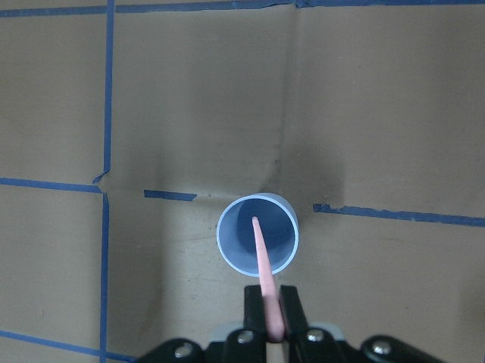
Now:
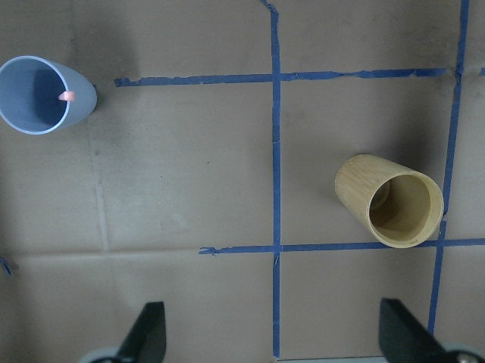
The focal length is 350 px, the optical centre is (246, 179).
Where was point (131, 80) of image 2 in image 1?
[332, 207]
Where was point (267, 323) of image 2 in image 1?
out of view
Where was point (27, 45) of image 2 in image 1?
[230, 161]
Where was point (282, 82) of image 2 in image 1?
out of view
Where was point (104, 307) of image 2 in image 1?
out of view
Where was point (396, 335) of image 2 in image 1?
on the gripper
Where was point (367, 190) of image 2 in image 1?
out of view
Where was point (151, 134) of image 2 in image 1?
[345, 267]
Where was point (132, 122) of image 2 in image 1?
[325, 251]
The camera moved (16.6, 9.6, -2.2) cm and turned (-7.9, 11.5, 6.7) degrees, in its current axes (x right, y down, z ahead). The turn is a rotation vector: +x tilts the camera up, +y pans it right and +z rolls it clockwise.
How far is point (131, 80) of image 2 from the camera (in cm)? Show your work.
In image 1: (332, 207)
Lens distortion: small
Corrected for the turn = (332, 207) rotated by (7.9, -11.5, -6.7) degrees = (260, 153)
Disparity in x = 260 − 131 = 129 px
Pixels from centre = 260 − 246 = 14 px
Depth = (focal length × move right − pixels from centre × move ahead) ÷ disparity = (350 × 16.6 − 14 × (-2.2)) ÷ 129 = (5810 − (-30.8)) ÷ 129 = 5840.8 ÷ 129 = 45.3 cm
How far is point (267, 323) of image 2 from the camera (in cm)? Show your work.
In image 1: out of view, so can't triangulate
Depth by eye ≈ 53.3 cm
